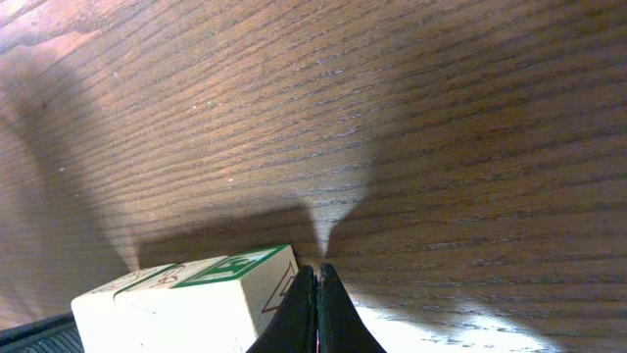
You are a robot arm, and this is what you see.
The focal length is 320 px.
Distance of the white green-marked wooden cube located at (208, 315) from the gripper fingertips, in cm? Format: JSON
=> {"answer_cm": 3.0}
